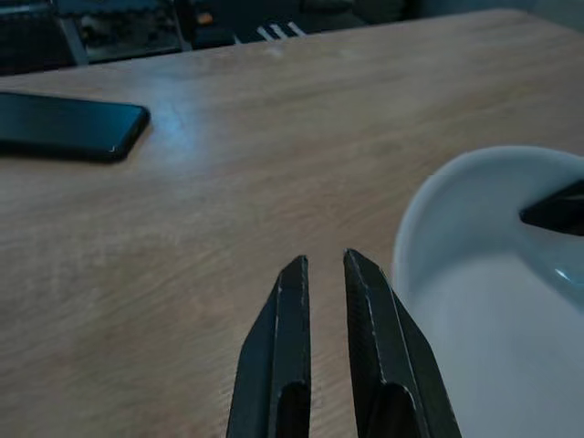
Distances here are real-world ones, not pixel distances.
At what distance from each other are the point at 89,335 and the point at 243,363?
0.165m

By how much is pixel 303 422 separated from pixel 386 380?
0.71 inches

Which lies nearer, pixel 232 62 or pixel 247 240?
pixel 247 240

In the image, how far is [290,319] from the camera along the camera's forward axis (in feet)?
0.248

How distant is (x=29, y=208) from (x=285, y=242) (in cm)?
18.4

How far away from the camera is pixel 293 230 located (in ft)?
0.842

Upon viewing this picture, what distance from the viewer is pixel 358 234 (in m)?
0.252

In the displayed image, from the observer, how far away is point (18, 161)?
30.4 centimetres

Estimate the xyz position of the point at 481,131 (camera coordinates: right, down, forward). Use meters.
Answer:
(0.177, -0.082, 0.359)

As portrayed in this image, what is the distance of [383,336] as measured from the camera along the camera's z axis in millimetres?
72

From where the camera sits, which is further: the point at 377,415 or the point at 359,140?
the point at 359,140

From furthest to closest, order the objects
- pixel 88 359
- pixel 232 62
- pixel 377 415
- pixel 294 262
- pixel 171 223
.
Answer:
1. pixel 232 62
2. pixel 171 223
3. pixel 88 359
4. pixel 294 262
5. pixel 377 415

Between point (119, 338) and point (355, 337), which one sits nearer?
point (355, 337)

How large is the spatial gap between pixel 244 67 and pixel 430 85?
0.712 feet

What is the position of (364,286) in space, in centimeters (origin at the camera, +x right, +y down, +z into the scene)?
(1.5, 1.5, 8.3)

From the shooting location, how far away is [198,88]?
0.405 meters

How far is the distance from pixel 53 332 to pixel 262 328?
177mm

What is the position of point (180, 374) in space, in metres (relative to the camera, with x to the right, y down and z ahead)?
(-0.057, 0.077, 0.184)

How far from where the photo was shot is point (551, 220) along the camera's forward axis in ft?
0.650

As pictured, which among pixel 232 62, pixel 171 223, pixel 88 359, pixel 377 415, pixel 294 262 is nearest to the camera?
pixel 377 415

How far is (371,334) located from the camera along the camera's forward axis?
7.2 cm

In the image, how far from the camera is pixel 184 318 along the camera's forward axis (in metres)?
0.207

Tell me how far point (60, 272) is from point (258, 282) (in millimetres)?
121
